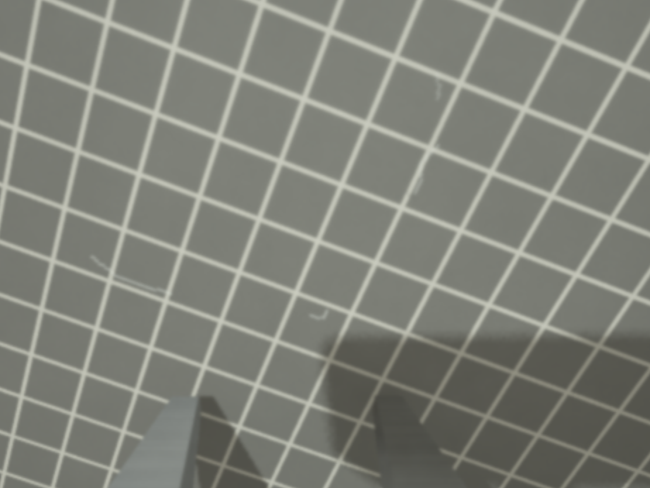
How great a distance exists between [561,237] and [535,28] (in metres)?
0.035

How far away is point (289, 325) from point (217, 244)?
21 mm

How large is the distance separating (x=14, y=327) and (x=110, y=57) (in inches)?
2.24

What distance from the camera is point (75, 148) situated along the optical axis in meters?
0.104

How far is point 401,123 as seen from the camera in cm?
10.1

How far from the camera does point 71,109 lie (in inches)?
3.99

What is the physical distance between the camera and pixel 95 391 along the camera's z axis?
0.402 ft

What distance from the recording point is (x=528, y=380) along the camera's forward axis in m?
0.119

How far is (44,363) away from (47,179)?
39mm

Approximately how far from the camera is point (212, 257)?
0.364 feet

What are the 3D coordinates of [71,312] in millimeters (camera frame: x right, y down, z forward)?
(-49, 13, 116)

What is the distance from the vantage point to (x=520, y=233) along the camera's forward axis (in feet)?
0.354

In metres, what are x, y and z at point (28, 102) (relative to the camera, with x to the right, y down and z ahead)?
(-0.049, -0.024, 0.101)

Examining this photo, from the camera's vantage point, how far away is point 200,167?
105 mm

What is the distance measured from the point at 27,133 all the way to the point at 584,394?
0.367ft

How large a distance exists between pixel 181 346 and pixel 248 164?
3.9 centimetres

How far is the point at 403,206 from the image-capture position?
0.107 m

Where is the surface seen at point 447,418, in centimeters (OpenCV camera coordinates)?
(2.4, 3.4, 12.3)
